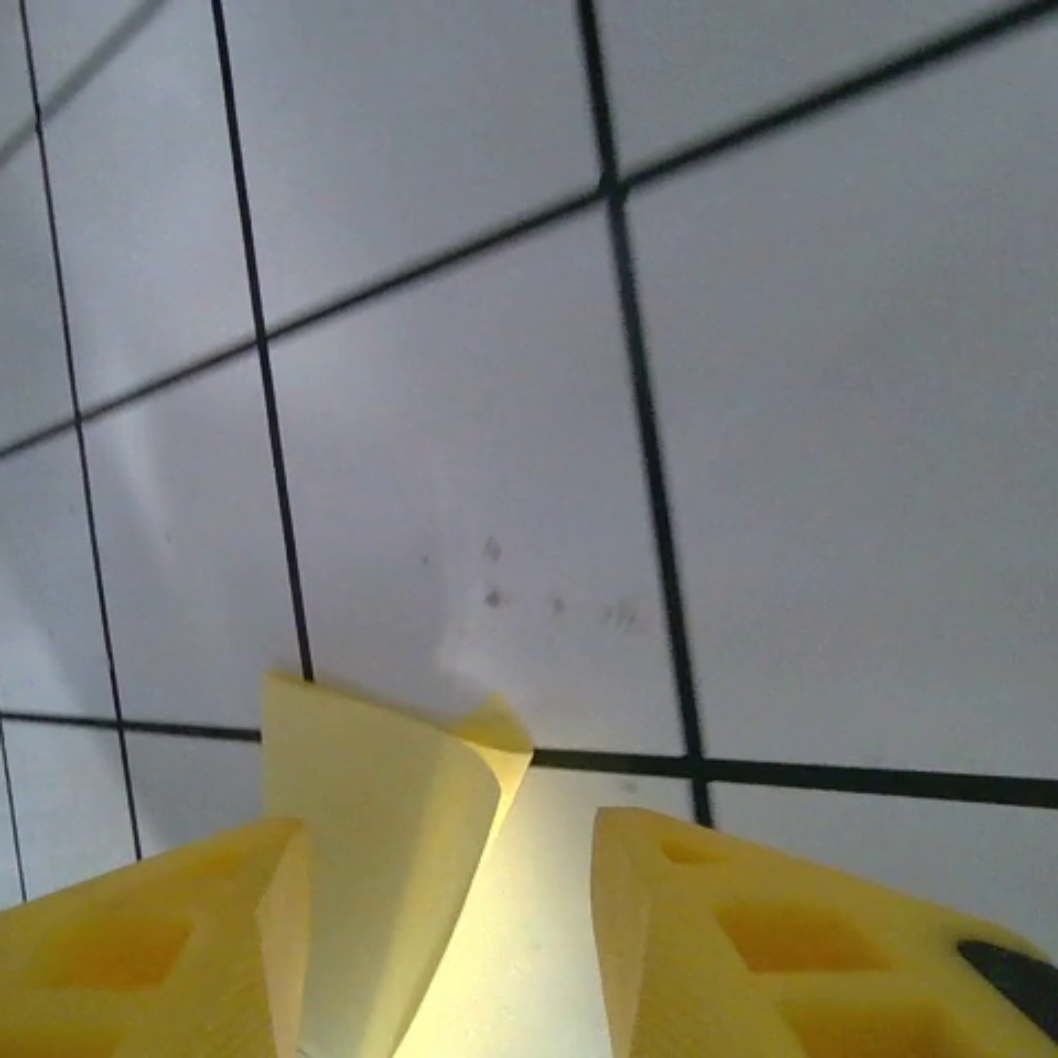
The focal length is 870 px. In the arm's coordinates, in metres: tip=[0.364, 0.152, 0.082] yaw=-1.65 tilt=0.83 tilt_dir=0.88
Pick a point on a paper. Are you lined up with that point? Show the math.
Paper: pixel (384, 860)
Where the gripper would land if lowered vertically: (724, 731)
Gap right in the picture ~ -0.082 m
Gap up in the picture ~ -0.043 m
Picture right, in the arm's axes = (cos(yaw), sin(yaw)) = (cos(-1.65), sin(-1.65)) = (-0.079, -0.997)
Picture up, in the arm's axes = (-sin(yaw), cos(yaw)) = (0.997, -0.079)
Move = gap right * picture right + gap up * picture up = -0.082 * (-0.079, -0.997) + (-0.043) * (0.997, -0.079) = (-0.036, 0.085) m
Goal = tip + move = (0.364, 0.152) + (-0.036, 0.085) = (0.328, 0.237) m
Length of the move = sqrt((-0.036)**2 + 0.085**2) = 0.092 m
Lined up (within 0.02 m)? 0.092 >= 0.02, so no
